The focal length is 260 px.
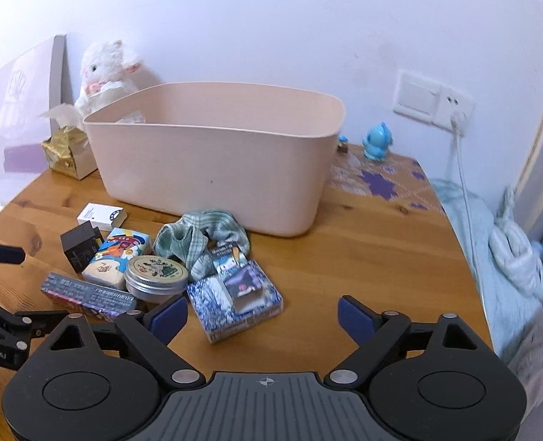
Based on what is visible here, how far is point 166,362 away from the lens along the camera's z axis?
60 mm

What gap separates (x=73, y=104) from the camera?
543 mm

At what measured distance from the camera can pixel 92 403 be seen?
0.038 m

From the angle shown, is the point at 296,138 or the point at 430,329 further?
the point at 296,138

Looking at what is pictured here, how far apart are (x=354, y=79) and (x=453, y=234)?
0.324 meters

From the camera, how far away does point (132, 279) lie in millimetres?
183

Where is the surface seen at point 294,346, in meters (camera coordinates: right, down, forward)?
(0.018, 0.097, 0.189)

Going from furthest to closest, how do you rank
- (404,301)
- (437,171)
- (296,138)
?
(437,171)
(404,301)
(296,138)

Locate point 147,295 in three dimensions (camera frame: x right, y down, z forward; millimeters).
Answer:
(-93, 55, 180)

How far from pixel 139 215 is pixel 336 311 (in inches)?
9.71

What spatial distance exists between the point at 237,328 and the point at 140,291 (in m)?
0.079

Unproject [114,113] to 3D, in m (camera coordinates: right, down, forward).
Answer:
(-0.216, -0.152, 0.305)

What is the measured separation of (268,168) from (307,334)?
0.452ft

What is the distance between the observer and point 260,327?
201 millimetres

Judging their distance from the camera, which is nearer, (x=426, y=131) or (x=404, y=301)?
(x=404, y=301)

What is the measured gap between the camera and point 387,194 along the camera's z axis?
1.224ft

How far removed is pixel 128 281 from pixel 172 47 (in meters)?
0.492

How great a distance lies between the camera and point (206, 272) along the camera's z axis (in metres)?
0.214

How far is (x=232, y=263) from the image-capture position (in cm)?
19.0

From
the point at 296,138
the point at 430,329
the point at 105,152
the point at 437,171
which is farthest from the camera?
the point at 437,171

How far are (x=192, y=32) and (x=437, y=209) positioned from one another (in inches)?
21.49

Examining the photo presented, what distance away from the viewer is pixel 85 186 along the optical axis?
0.348 metres
